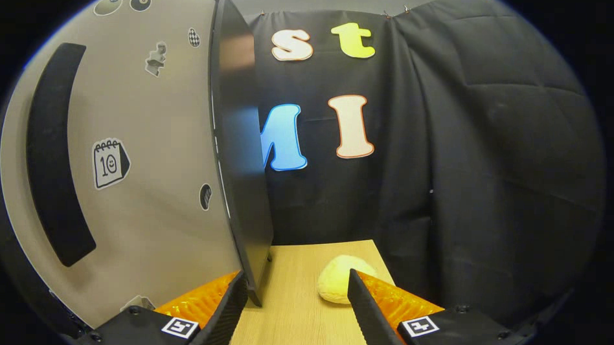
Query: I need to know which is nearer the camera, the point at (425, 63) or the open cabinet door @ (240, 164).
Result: The open cabinet door @ (240, 164)
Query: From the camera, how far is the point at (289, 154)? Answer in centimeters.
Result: 83.3 cm
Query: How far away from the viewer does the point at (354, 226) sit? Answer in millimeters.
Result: 858 mm
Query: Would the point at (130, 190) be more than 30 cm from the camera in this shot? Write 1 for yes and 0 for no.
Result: 0
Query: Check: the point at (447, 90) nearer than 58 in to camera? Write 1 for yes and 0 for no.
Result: 1
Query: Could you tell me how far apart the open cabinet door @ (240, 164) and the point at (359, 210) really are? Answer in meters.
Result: 0.593 m
